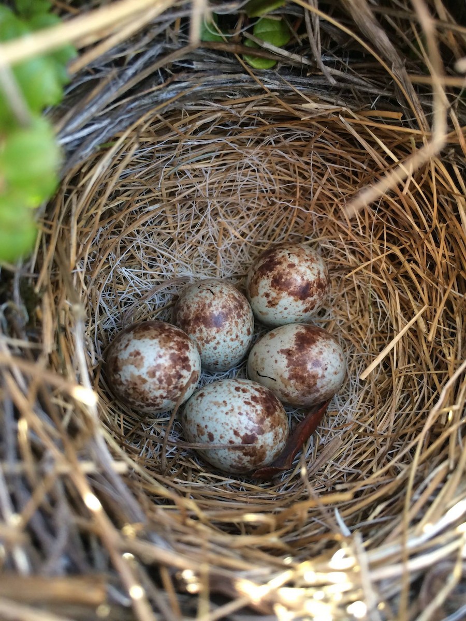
Is the brown speckled egg seen at column 236, row 424's width bigger than 4 centimetres?
=> No
what is distance of the brown speckled egg seen at column 236, row 424 to the camera
Answer in centimeters. Round it. Don't use digits.
=> Twelve centimetres
